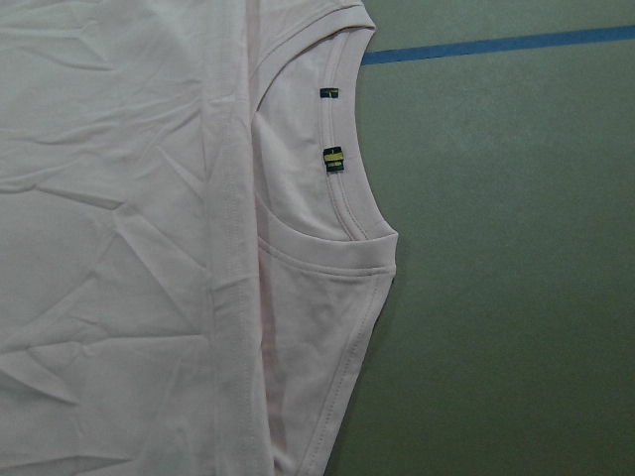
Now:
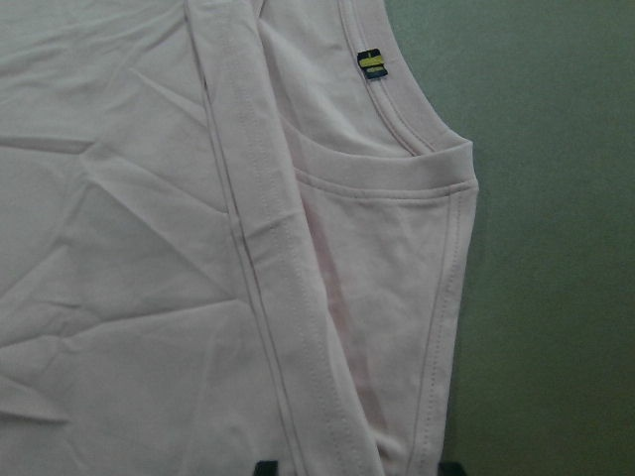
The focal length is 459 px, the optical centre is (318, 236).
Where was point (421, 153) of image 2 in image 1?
[356, 238]
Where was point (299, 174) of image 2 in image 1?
[262, 243]
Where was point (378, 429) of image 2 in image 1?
[280, 448]
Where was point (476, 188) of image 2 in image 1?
[392, 273]
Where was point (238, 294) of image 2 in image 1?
[202, 331]
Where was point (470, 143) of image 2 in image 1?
[396, 234]
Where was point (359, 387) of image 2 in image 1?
[273, 415]
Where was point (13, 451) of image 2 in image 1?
[41, 417]
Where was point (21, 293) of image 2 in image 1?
[61, 308]
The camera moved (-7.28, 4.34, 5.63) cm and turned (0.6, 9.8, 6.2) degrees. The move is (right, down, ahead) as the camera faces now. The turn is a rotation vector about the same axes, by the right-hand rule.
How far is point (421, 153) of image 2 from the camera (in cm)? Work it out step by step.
Same point in image 1: (356, 238)
Lens distortion: small
Without the rotation = (356, 238) rotated by (-0.6, -9.8, -6.2) degrees = (278, 243)
Parallax in x = 278 − 421 = -143 px
Pixels from centre = 278 − 318 = -40 px
Depth = (focal length × move right − pixels from centre × move ahead) ÷ parallax = (459 × (-7.28) − (-40) × 5.63) ÷ (-143) = (-3341.52 − (-225.2)) ÷ (-143) = -3116.32 ÷ (-143) = 21.8 cm
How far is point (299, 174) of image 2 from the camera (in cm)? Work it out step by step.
Same point in image 1: (262, 243)
Lens distortion: small
Without the rotation = (262, 243) rotated by (-0.6, -9.8, -6.2) degrees = (181, 259)
Parallax in x = 181 − 299 = -118 px
Pixels from centre = 181 − 318 = -137 px
Depth = (focal length × move right − pixels from centre × move ahead) ÷ parallax = (459 × (-7.28) − (-137) × 5.63) ÷ (-118) = (-3341.52 − (-771.31)) ÷ (-118) = -2570.21 ÷ (-118) = 21.8 cm
